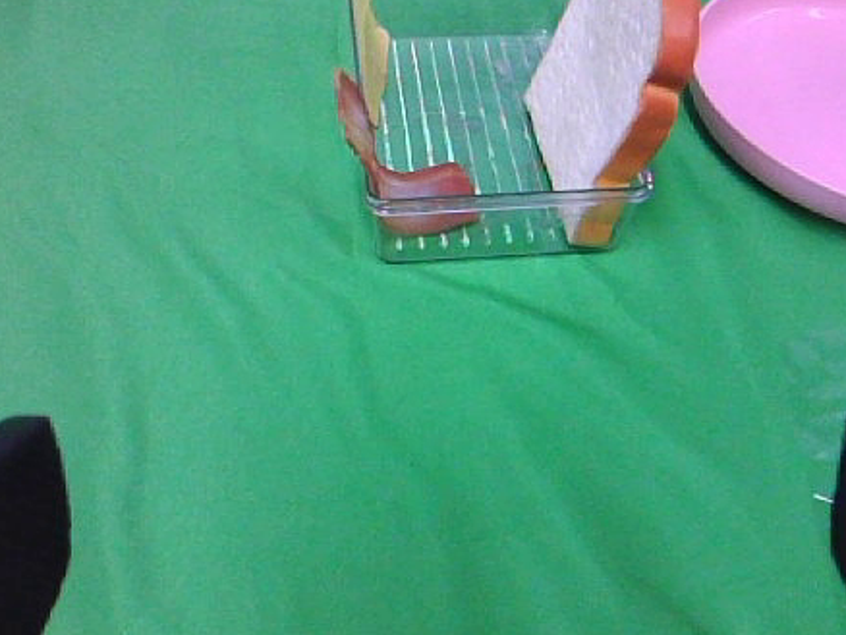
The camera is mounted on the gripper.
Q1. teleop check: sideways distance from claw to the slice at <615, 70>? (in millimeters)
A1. Right by 79 mm

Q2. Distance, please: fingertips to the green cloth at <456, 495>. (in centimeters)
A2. 27.7 cm

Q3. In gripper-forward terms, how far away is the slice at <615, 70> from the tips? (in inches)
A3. 12.8 in

